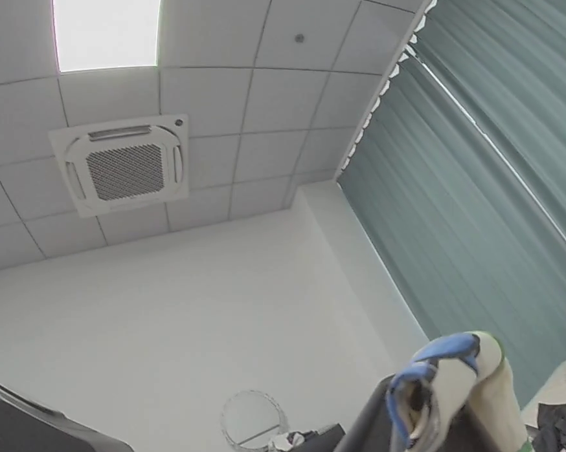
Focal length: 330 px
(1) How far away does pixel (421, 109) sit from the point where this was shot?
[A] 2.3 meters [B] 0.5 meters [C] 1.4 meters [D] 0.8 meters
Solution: A
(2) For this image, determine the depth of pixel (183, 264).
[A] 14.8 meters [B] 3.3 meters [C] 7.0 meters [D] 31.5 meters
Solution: B
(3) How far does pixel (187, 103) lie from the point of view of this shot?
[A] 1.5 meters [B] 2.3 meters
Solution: B
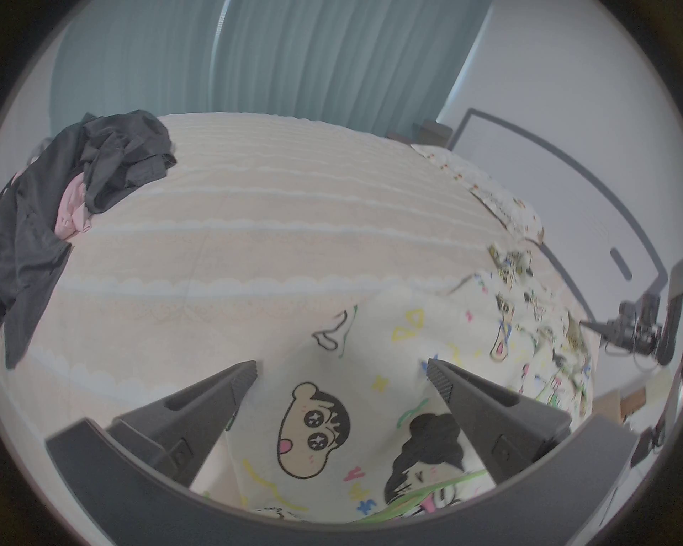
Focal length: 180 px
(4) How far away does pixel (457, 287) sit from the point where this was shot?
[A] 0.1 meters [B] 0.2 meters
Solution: B
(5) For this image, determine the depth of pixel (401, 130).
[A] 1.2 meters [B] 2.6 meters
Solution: A
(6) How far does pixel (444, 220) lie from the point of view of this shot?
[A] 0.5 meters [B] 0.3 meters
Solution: B
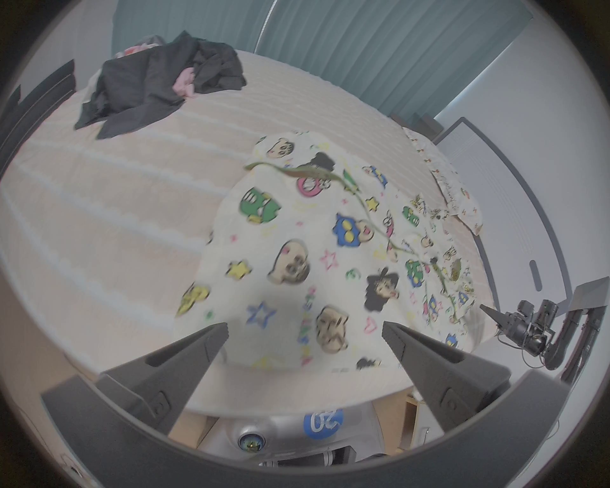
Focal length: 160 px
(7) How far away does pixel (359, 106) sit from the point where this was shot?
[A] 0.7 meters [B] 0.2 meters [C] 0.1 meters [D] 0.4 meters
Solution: A
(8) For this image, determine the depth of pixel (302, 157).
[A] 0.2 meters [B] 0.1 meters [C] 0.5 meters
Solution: A
